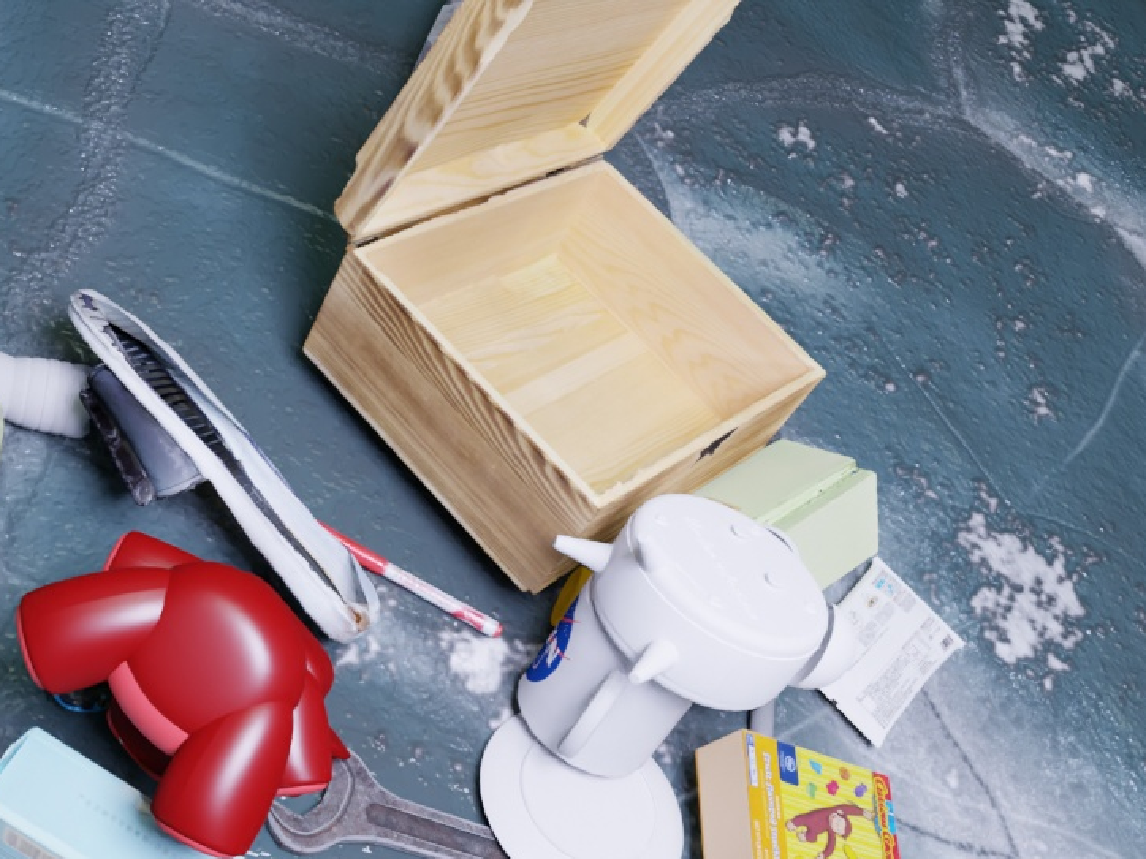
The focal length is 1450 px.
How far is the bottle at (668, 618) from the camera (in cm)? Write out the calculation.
Edge pixels: (577, 616), (773, 641)
Physical size ≈ 12.7 cm
Apparent size = √((773 - 577)² + (641 - 616)²) = 198 px
Distance = focal length × physical size / apparent size = 1450 × 12.7 / 198 = 93.0 cm
